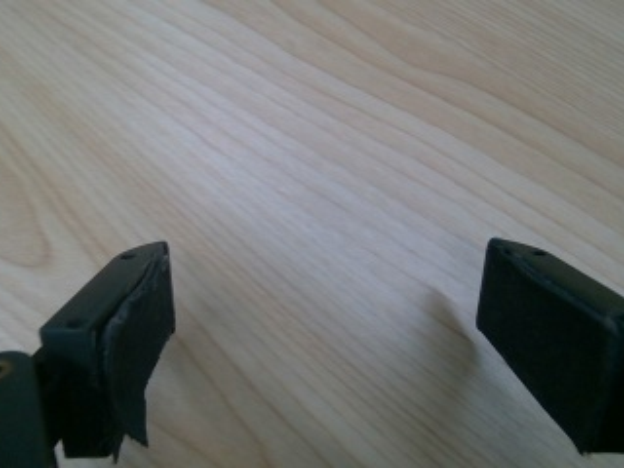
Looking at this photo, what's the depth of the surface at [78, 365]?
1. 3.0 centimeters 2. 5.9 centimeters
2
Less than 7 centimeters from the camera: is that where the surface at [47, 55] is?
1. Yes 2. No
2
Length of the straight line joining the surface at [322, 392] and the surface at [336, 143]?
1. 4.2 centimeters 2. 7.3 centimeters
2
